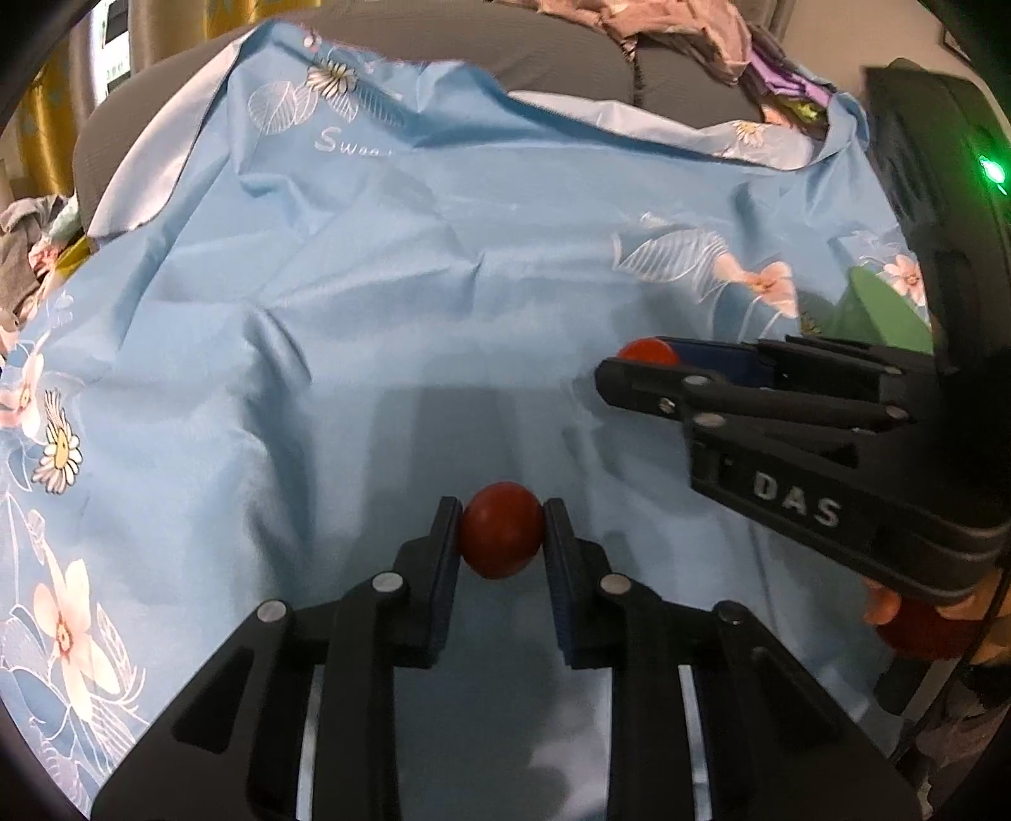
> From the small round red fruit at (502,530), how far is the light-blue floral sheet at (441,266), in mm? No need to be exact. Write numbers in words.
One hundred thirty millimetres
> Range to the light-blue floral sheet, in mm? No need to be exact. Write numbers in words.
One hundred seventy-six millimetres
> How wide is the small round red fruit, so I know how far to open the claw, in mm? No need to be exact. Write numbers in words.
Twenty-nine millimetres
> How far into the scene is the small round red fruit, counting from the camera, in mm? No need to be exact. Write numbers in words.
One hundred four millimetres
